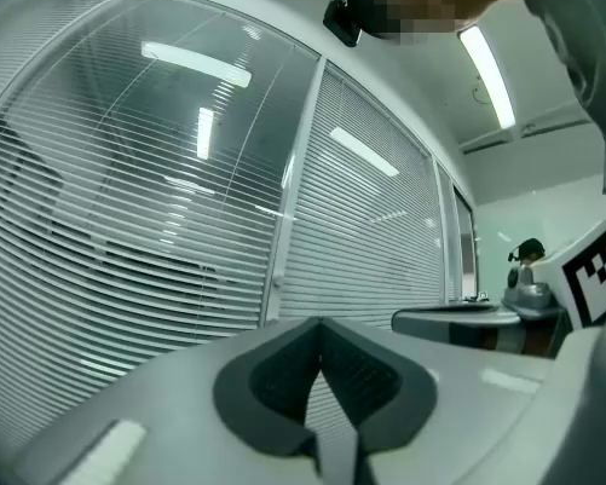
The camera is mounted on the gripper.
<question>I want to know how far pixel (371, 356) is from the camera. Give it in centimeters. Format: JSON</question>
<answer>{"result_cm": 6.4}</answer>
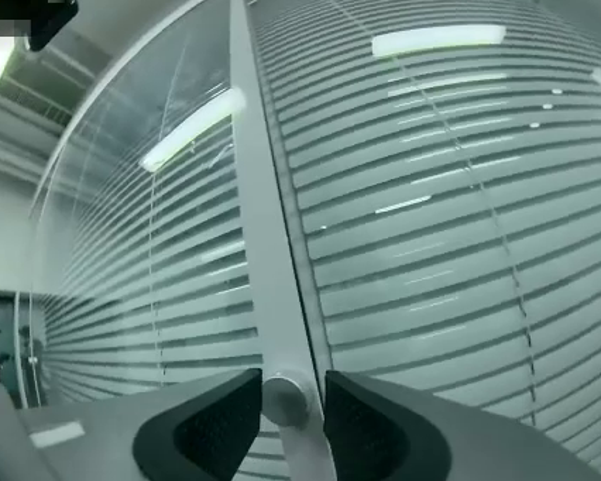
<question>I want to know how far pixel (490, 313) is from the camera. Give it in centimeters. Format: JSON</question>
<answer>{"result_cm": 10.7}</answer>
